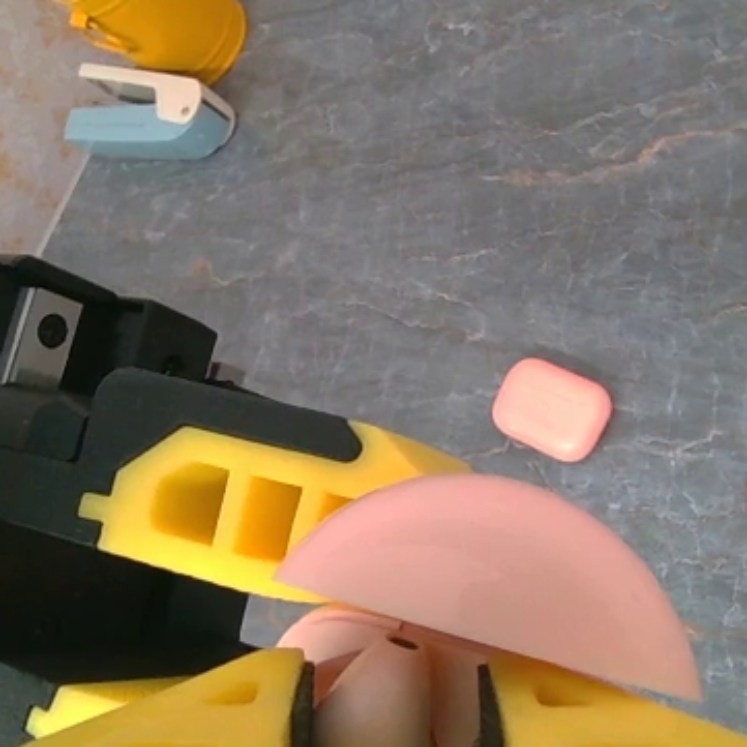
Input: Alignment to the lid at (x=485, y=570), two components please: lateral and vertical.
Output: Right: 0.8 cm; up: 1.9 cm
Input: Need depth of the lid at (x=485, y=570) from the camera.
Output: 8.3 cm
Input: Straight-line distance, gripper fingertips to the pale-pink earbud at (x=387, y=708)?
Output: 0.7 cm
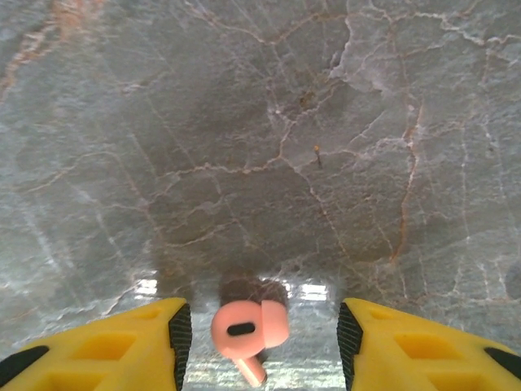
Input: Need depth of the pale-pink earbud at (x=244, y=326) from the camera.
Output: 8.5 cm
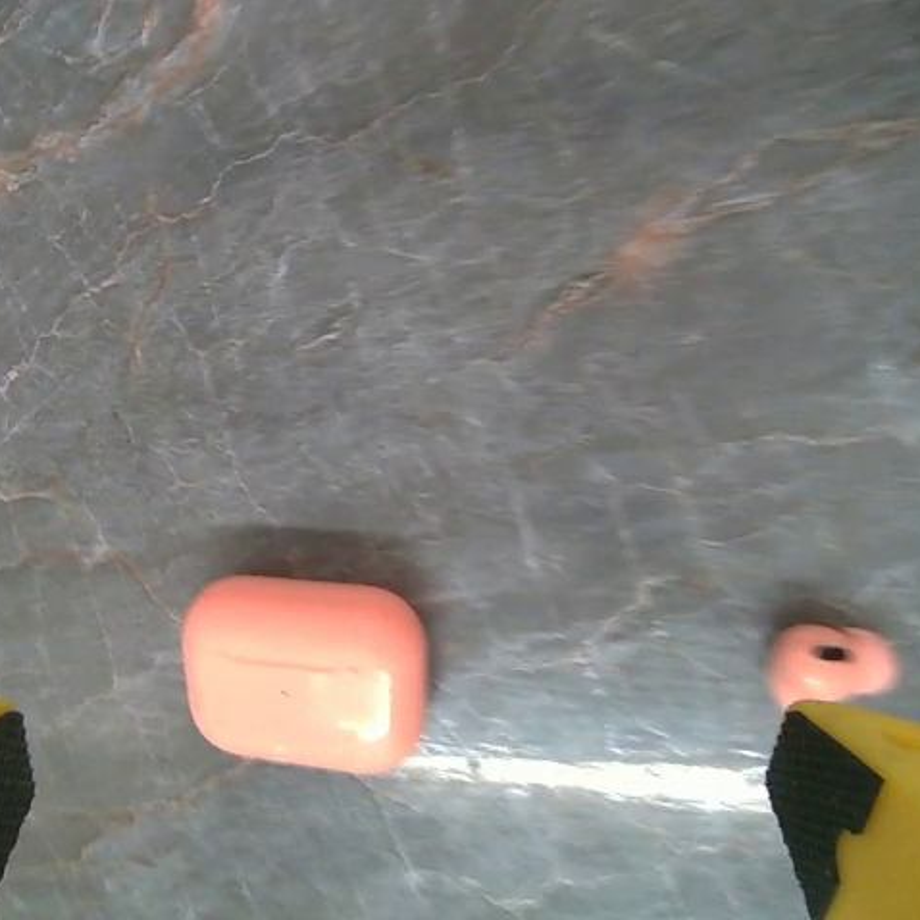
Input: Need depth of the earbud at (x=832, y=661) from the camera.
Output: 14.8 cm
